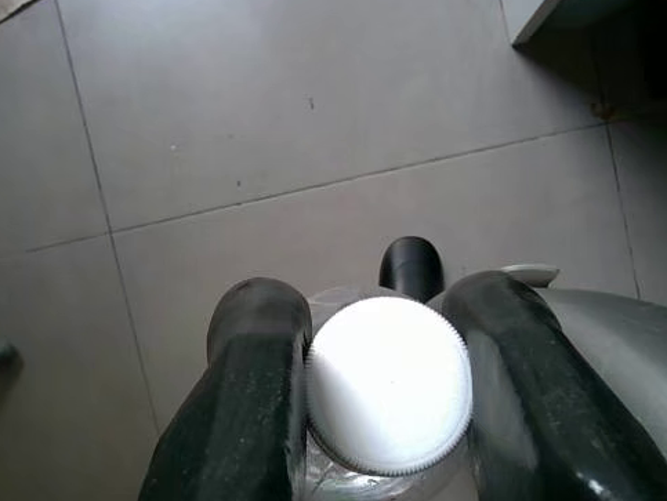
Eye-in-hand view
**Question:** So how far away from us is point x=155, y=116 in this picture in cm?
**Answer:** 66.8 cm.

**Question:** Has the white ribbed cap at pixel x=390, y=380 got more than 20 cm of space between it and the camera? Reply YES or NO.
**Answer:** NO.

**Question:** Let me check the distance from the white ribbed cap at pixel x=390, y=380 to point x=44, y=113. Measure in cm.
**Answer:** 71.9 cm.

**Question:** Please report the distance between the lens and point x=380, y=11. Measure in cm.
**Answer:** 63.5 cm.

